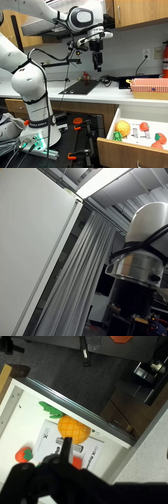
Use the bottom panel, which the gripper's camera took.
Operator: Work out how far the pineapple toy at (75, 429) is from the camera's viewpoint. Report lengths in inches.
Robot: About 19.8 in from the camera.
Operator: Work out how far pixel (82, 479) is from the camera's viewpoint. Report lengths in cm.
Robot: 9.0 cm, roughly.
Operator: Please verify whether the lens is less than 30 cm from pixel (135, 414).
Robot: No
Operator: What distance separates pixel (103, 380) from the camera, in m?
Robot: Somewhere near 1.274 m.
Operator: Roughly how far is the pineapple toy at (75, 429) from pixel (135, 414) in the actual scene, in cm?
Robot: My estimate is 25.0 cm.
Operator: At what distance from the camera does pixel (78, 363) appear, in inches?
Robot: Estimated at 49.0 in.
